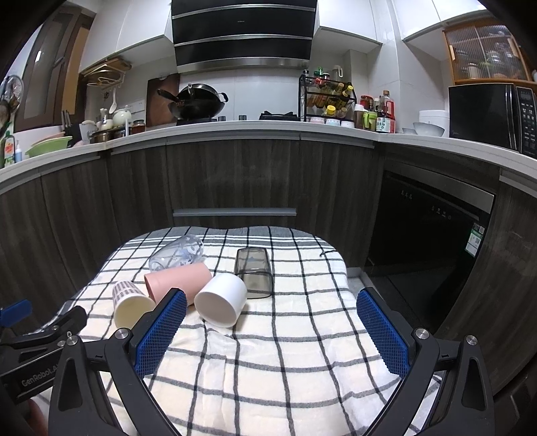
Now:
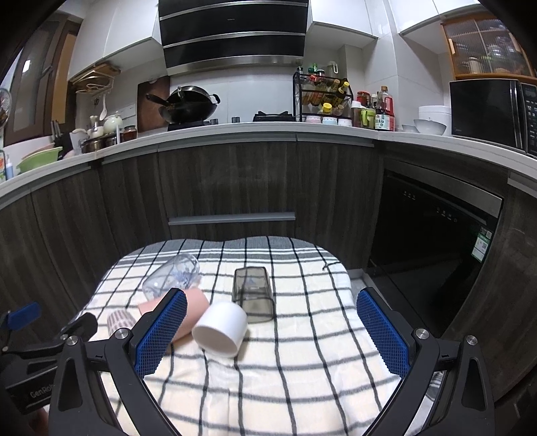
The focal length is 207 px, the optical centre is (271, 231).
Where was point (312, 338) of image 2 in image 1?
[308, 314]
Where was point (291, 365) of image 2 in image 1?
[287, 337]
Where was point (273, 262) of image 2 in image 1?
[273, 247]
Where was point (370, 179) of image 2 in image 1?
[369, 179]
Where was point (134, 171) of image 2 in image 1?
[141, 163]
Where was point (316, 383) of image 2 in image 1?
[311, 355]
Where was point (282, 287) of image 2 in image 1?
[280, 269]
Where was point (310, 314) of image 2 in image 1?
[307, 293]
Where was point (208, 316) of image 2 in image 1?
[212, 284]
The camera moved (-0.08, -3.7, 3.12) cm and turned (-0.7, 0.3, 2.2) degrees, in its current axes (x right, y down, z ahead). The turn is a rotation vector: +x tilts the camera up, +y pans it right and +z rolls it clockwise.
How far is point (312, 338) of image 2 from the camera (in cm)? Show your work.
Same point in image 1: (308, 314)
Lens distortion: too large to triangulate
Estimated depth ≈ 28.5 cm
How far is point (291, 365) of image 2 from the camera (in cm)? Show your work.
Same point in image 1: (287, 337)
Lens distortion: too large to triangulate
Estimated depth ≈ 24.1 cm
